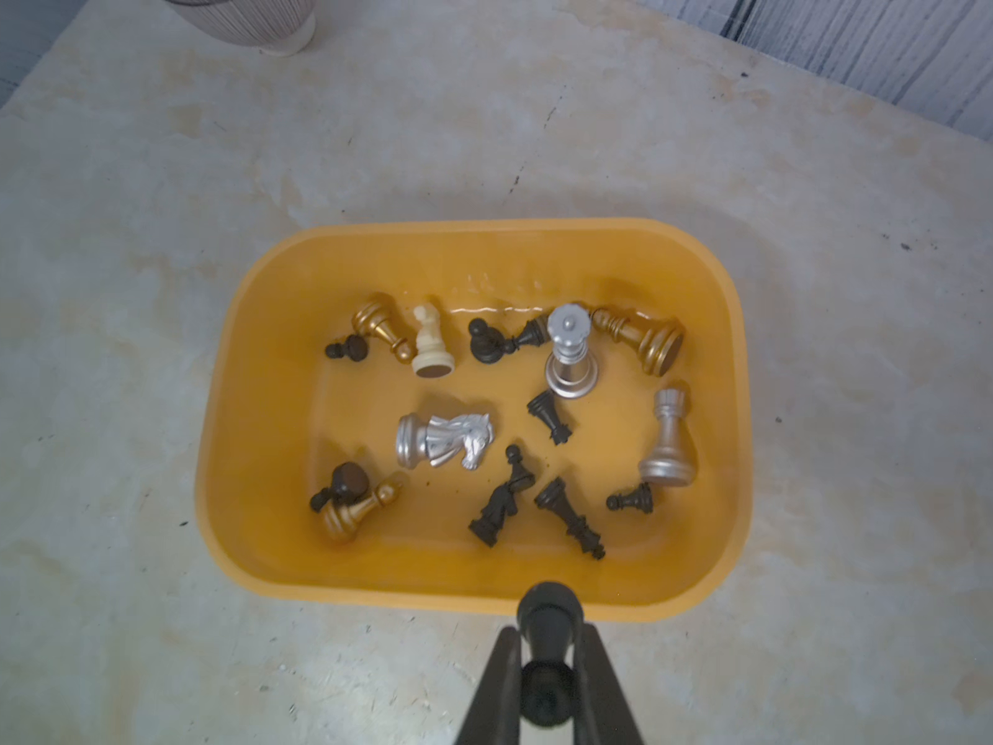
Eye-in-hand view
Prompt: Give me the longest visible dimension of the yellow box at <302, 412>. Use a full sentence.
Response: The span of the yellow box at <302, 412> along its longest direction is 0.244 metres.

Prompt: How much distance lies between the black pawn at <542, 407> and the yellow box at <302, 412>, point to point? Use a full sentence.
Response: Going straight from the black pawn at <542, 407> to the yellow box at <302, 412> covers 0.139 metres.

